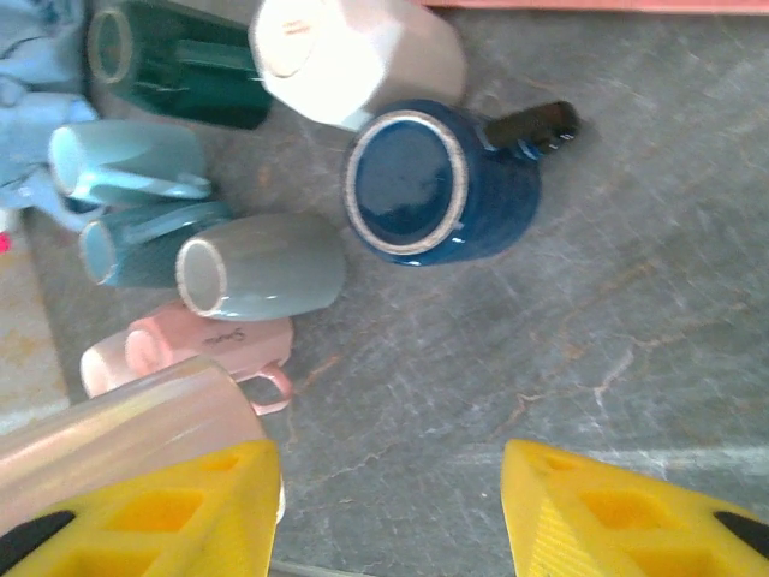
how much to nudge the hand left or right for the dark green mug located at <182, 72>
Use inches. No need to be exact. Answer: 6 inches left
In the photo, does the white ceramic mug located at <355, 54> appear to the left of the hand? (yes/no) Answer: Yes
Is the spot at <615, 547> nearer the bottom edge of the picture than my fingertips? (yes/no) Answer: Yes
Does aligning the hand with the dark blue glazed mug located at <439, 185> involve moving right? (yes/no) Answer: Yes
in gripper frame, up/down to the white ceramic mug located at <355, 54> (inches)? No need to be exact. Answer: 3 inches up
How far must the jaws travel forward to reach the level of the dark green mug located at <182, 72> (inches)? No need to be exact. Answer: 11 inches
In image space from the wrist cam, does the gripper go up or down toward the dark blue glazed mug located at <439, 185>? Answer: Up
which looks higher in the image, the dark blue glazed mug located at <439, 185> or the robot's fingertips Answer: The dark blue glazed mug located at <439, 185>
